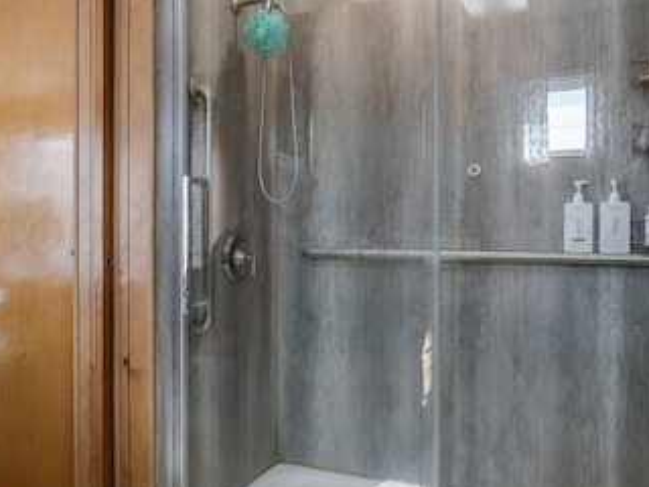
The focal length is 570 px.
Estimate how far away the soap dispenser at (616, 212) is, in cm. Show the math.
Edge pixels: (614, 179), (614, 254)
Actual size ~ 24.5 cm
Size in the image = 254 - 179 = 75 px
Depth = focal length * actual size / size in the image = 570 * 24.5 / 75 = 186.2 cm
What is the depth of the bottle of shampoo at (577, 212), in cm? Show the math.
Edge pixels: (578, 179), (578, 254)
Actual size ~ 24.6 cm
Size in the image = 254 - 179 = 75 px
Depth = focal length * actual size / size in the image = 570 * 24.6 / 75 = 187.0 cm
